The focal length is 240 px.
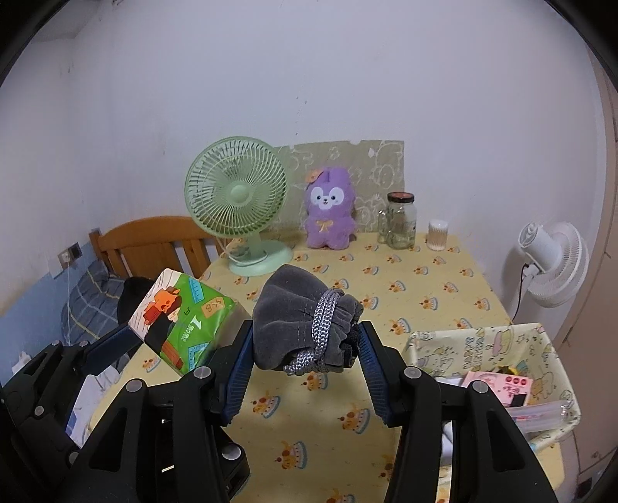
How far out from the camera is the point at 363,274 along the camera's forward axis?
51.4 centimetres

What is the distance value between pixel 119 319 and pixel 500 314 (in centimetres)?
114.0

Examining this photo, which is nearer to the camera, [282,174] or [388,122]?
[282,174]

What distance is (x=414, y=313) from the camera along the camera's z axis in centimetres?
38.5

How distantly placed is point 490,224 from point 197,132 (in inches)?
39.63

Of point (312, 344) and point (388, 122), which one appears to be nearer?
point (312, 344)

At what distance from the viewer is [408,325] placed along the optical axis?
36.3 cm

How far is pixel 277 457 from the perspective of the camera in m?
0.205

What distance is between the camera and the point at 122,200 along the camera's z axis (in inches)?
31.44

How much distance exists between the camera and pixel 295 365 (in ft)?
0.315

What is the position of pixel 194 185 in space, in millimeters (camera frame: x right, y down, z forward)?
(-218, -155, 407)

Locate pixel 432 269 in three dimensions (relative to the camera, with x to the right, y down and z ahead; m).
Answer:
(0.288, 0.008, 0.494)

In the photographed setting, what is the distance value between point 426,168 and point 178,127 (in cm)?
80.5

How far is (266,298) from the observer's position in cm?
11.6

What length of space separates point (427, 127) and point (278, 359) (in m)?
0.693

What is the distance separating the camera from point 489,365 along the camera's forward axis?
0.717ft

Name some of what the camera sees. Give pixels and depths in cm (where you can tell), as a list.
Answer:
- paper-lined basket (498, 341): 20.4 cm
- purple plush toy (327, 209): 59.8 cm
- glass jar (401, 221)
- grey drawstring pouch (305, 329): 10.0 cm
- green fan (235, 197): 42.5 cm

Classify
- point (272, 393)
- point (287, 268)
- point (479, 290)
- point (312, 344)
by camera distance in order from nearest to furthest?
point (312, 344) < point (287, 268) < point (272, 393) < point (479, 290)
